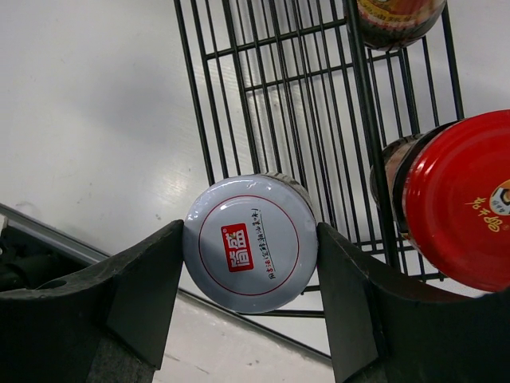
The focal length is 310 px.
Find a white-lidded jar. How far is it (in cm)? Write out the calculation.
Pixel: (250, 239)
Endpoints: (248, 175), (253, 312)
Apparent size = √((253 − 248)² + (312 − 175)²) = 137 px
Actual size ≈ 6.3 cm
Distance = focal length × actual size ÷ apparent size = 310 × 6.3 ÷ 137 = 14.3 cm
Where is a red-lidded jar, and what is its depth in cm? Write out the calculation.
Pixel: (466, 199)
Endpoints: (454, 123), (454, 279)
Apparent size = 279 − 123 = 156 px
Actual size ≈ 5.8 cm
Distance = focal length × actual size ÷ apparent size = 310 × 5.8 ÷ 156 = 11.5 cm
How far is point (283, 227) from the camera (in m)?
0.137
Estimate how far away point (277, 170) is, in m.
0.398
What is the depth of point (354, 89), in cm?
37.3
